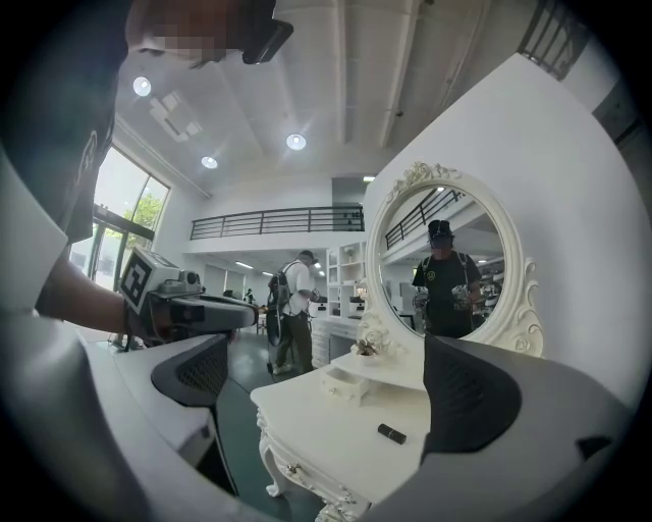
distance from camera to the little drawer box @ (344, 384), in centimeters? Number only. 41.4
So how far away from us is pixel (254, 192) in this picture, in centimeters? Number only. 449.7
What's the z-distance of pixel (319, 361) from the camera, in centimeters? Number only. 191.6
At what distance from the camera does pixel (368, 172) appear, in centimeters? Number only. 467.3
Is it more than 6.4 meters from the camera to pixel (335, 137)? nope
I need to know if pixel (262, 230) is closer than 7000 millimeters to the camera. yep
